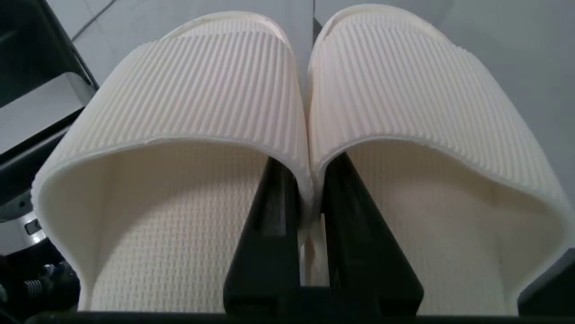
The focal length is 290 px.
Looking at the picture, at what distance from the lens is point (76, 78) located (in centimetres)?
33.1

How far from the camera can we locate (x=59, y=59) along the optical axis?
0.330 meters

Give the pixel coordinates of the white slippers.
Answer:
(207,117)

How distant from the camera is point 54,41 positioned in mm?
327

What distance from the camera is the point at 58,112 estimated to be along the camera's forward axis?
0.313 metres

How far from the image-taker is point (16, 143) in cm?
31.1

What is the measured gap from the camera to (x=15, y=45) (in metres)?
0.323

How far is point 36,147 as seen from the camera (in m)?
0.315
